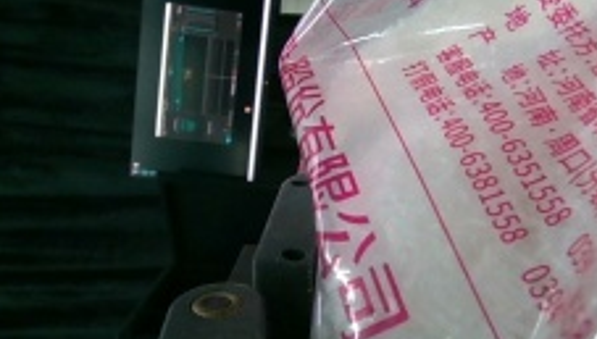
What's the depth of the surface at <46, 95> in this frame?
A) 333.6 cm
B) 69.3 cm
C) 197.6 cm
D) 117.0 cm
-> C) 197.6 cm
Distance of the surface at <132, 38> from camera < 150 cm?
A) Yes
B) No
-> B) No
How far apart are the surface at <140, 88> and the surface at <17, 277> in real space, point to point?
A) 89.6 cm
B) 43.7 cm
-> A) 89.6 cm
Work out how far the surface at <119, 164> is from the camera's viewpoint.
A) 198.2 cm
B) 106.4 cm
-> A) 198.2 cm
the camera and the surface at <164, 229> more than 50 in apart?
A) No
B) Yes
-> B) Yes
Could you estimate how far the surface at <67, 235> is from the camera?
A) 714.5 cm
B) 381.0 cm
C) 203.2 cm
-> C) 203.2 cm
